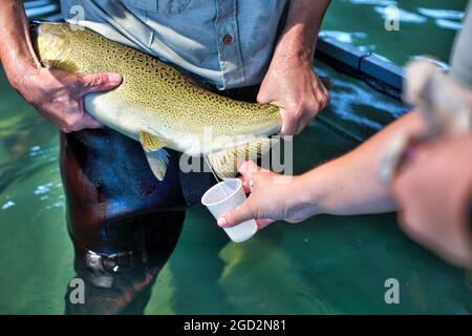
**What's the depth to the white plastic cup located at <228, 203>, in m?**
about 1.17 meters

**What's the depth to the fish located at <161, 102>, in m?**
about 1.26 meters

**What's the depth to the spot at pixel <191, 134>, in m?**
about 1.26 meters

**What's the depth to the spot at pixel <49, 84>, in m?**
about 1.20 meters

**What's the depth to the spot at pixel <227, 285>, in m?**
about 1.51 meters

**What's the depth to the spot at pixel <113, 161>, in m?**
about 1.31 meters

